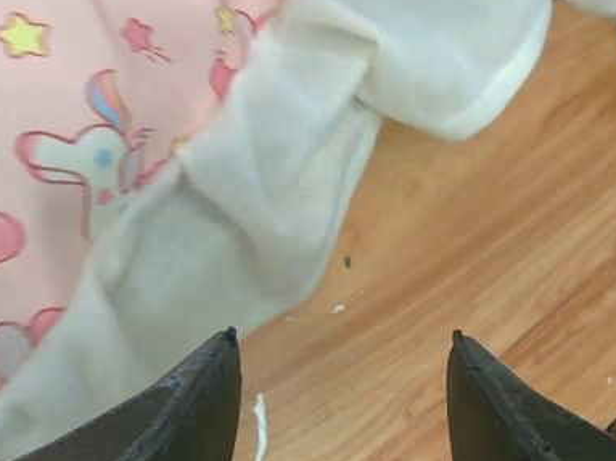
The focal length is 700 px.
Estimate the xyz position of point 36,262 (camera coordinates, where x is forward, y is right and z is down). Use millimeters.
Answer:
(176, -67, 8)

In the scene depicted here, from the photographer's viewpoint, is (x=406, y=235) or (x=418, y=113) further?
(x=406, y=235)

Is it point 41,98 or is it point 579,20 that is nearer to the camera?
point 41,98

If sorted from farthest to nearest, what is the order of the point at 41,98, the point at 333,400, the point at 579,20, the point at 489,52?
the point at 579,20
the point at 333,400
the point at 489,52
the point at 41,98

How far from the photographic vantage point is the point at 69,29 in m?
0.185

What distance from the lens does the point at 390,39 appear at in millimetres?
230

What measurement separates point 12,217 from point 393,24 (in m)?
0.136

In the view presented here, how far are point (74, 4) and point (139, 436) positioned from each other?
132 mm

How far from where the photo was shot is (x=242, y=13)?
21.1 cm

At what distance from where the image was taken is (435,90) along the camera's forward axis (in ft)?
0.775

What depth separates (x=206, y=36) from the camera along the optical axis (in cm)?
20.6

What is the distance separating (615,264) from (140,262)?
315 millimetres

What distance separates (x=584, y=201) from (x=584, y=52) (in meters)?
0.108

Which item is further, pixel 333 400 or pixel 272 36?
pixel 333 400

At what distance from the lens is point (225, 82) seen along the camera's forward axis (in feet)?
0.706

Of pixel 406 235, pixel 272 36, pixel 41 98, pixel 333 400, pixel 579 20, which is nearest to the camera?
pixel 41 98

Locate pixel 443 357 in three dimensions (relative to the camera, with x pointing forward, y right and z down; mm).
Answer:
(356, 71, 66)

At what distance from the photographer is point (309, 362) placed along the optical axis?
336 millimetres

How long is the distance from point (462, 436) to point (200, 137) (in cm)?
12.3

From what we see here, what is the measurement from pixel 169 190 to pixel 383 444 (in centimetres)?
19.4

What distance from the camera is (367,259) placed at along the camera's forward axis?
0.362m

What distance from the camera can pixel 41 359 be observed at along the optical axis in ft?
0.560

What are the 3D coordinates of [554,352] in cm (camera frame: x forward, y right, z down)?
(37.6, 13.7, 6.8)
